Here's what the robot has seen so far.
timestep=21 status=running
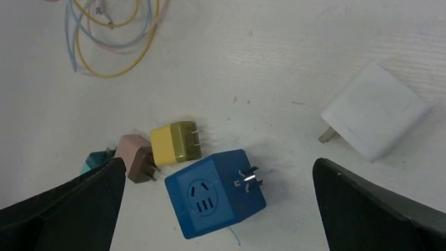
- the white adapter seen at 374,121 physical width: 0.052 m
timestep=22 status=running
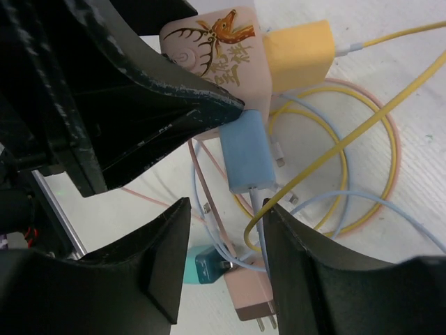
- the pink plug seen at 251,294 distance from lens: 0.239 m
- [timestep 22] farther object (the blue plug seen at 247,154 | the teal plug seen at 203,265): The teal plug
